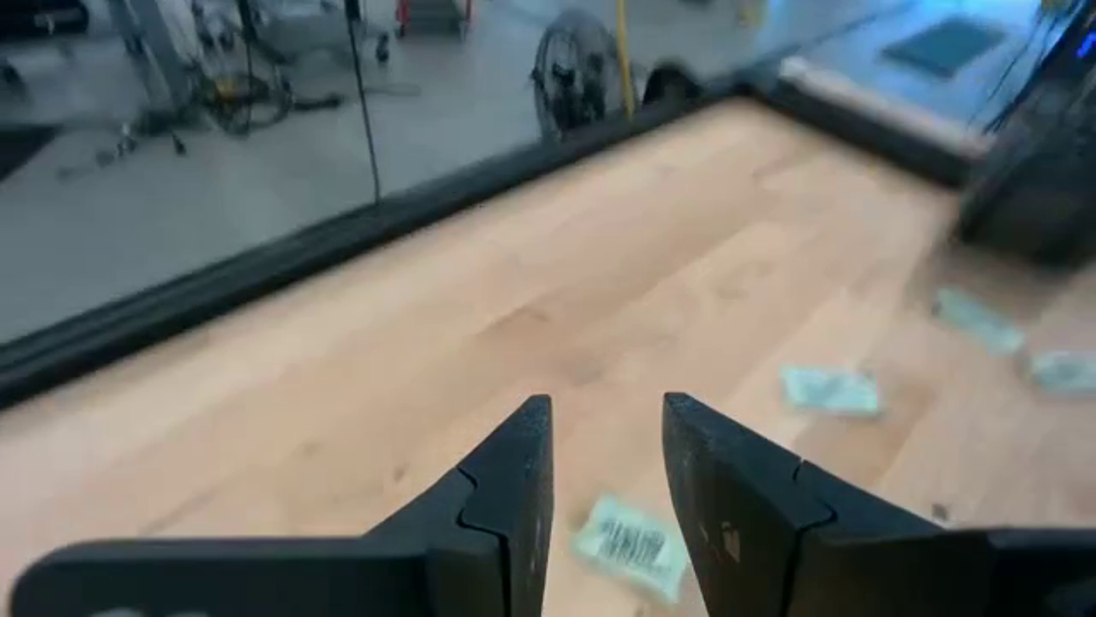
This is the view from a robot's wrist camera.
- how long is the thing, the barcoded sachet near (632, 547)
In mm, please. Use a full sentence.
- At its longest, the barcoded sachet near (632, 547) measures roughly 54 mm.
- Jaw opening for the barcoded sachet near (632, 547) (mm)? Use a full sentence.
- For the barcoded sachet near (632, 547), the width is 34 mm.
